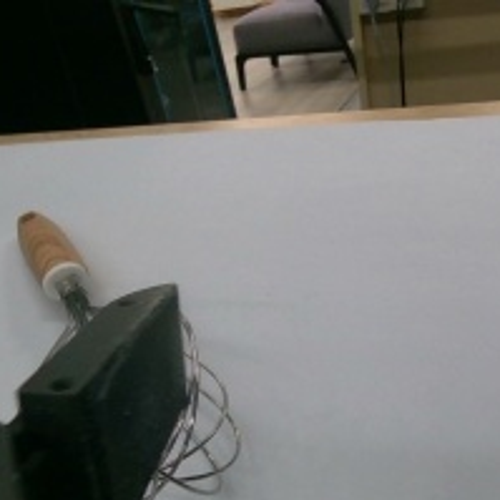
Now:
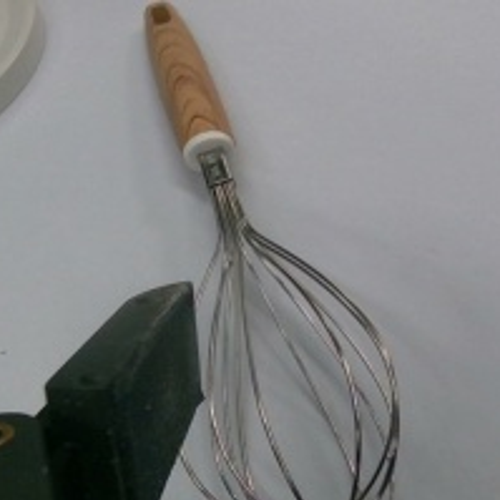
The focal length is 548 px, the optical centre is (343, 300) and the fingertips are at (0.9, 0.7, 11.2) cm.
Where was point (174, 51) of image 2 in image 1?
[35, 231]
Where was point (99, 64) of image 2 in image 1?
out of view
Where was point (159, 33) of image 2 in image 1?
[25, 227]
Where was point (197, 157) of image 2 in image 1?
[55, 286]
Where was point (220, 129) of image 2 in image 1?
[72, 261]
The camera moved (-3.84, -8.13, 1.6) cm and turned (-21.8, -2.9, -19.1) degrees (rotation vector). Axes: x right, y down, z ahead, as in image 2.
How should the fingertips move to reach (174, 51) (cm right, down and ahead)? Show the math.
Match in image 1: (35, 231)
Lens distortion: small
Corrected for the turn = (35, 231) rotated by (21.8, 2.9, 19.1) degrees = (104, -108)
Parallax in y = -108 - 51 = -159 px
Pixels from centre = -108 - 300 = -408 px
Depth = (focal length * move down - pixels from centre * move ahead) / parallax = (548 * (-8.13) - (-408) * 1.6) / (-159) = (-4455.24 - (-652.8)) / (-159) = -3802.44 / (-159) = 23.9 cm
Right of the camera = (x - centre x) * depth / focal length = (174 - 343) * 23.9 / 548 = -7.4 cm
Down from the camera = (y - centre y) * depth / focal length = (51 - 300) * 23.9 / 548 = -10.9 cm
Offset = (right, down, depth) - fingertips = (-7.4, -10.9, 23.9) - (0.9, 0.7, 11.2) = (-8.3, -11.6, 12.7) cm
Is that point where the fingertips would close? no
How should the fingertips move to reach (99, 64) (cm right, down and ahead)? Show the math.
Match in image 1: out of view, so can't triangulate
Depth by eye ~ 26.2 cm
Right of the camera ~ -11.8 cm
Down from the camera ~ -11.4 cm
Offset = (right, down, depth) - fingertips = (-11.8, -11.4, 26.2) - (0.9, 0.7, 11.2) = (-12.7, -12.1, 15.0) cm
Is that point where the fingertips would close? no
